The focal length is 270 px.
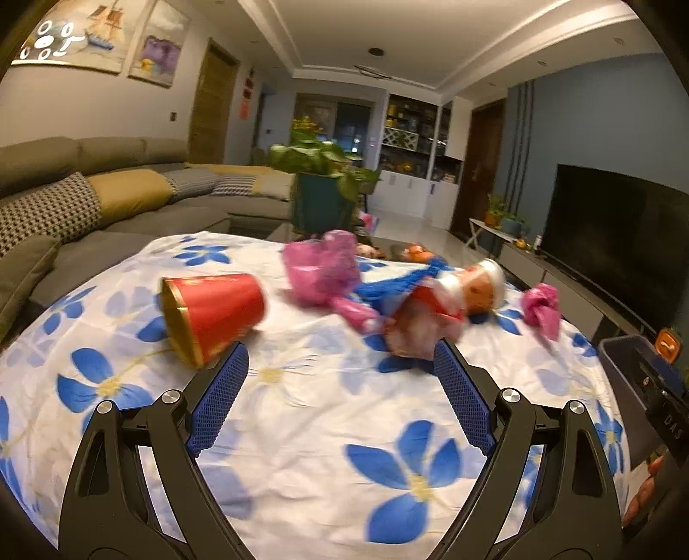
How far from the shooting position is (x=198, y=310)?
6.97 inches

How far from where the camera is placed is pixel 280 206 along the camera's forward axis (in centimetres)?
177.0

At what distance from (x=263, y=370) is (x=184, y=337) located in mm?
79

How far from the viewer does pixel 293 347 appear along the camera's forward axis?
241mm

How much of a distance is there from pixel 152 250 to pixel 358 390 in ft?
1.193

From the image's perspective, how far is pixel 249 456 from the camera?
136 millimetres

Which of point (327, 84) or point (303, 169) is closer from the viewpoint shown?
point (303, 169)

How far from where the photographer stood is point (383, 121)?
4.368 metres

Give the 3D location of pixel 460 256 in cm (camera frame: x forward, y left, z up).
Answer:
(281.7, -137.7, 21.0)

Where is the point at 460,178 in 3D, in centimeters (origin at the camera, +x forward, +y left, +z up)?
(408.8, -208.7, 169.6)

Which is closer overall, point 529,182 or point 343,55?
point 529,182

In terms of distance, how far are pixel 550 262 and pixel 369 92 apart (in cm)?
437.1

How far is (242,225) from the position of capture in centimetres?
156.2

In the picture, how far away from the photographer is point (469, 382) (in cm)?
7.8

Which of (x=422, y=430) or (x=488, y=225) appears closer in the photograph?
(x=422, y=430)

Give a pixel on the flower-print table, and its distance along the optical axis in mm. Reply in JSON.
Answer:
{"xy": [302, 431], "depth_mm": 163}

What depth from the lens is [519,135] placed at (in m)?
2.341

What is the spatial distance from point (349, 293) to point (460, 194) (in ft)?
14.723
